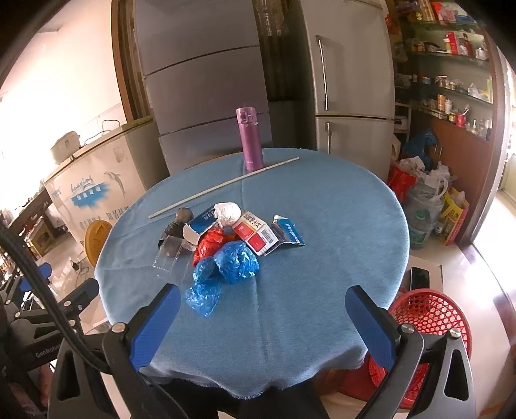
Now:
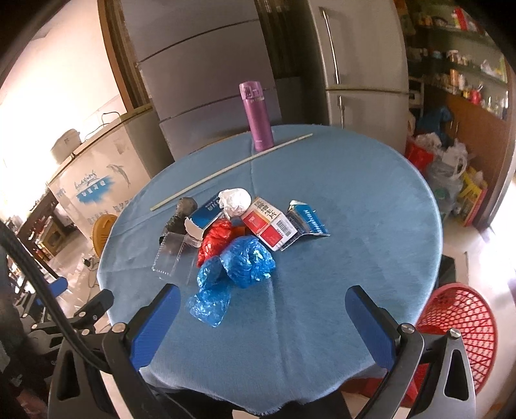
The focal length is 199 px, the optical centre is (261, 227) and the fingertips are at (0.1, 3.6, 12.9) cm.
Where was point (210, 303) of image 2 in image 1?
[203, 296]
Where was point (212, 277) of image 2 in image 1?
[205, 273]
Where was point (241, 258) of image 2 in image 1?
[231, 257]
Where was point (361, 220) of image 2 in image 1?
[335, 234]
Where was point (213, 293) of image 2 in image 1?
[206, 287]
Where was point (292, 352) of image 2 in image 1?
[272, 339]
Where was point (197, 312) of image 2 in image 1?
[192, 302]
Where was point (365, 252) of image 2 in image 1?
[337, 259]
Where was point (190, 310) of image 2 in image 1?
[186, 300]
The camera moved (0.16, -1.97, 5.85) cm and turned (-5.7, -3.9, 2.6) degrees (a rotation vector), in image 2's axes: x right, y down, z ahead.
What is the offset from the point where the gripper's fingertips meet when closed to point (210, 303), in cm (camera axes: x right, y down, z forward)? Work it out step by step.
Match in image 1: (203, 296)
Lens distortion: small
With the camera's turn undone = (203, 296) rotated by (5.7, 3.9, -2.6) degrees = (221, 276)
Shift in y = 276 - 303 = -27 px
Pixels from centre = 276 - 227 = 49 px
Depth = (focal length × move down - pixels from centre × move ahead) / shift = (199 × (-1.97) - 49 × 5.85) / (-27) = (-392.03 - 286.65) / (-27) = -678.68 / (-27) = 25.1 cm
Right of the camera ≈ -6.9 cm
Down from the camera ≈ 10.4 cm
From the fingertips = (right, down, depth) - fingertips = (-6.9, 10.4, 25.1) - (0.1, 3.6, 12.9) = (-7.0, 6.8, 12.2) cm
Between the fingers? no
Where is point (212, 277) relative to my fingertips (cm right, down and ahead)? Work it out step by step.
Match in image 1: (205, 273)
Lens distortion: small
With the camera's turn undone = (205, 273) rotated by (5.7, 3.9, -2.6) degrees = (222, 254)
Shift in y = 254 - 277 = -23 px
Pixels from centre = 254 - 227 = 27 px
Depth = (focal length × move down - pixels from centre × move ahead) / shift = (199 × (-1.97) - 27 × 5.85) / (-23) = (-392.03 - 157.95) / (-23) = -549.98 / (-23) = 23.9 cm
Right of the camera ≈ -6.2 cm
Down from the camera ≈ 6.3 cm
From the fingertips = (right, down, depth) - fingertips = (-6.2, 6.3, 23.9) - (0.1, 3.6, 12.9) = (-6.3, 2.7, 11.0) cm
Between the fingers? no
